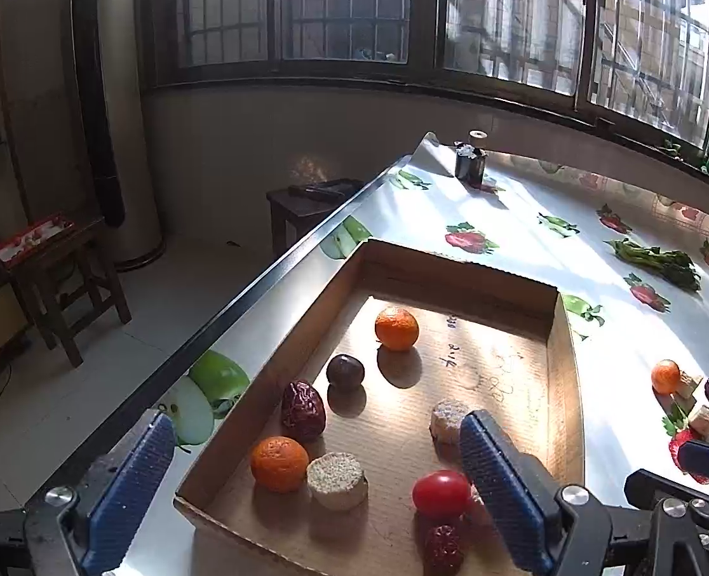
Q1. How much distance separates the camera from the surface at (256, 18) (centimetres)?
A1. 148.9 centimetres

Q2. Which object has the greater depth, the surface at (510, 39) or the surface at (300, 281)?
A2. the surface at (510, 39)

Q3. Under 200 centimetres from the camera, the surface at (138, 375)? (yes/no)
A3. yes

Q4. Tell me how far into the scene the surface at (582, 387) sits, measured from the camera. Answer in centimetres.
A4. 29.0 centimetres

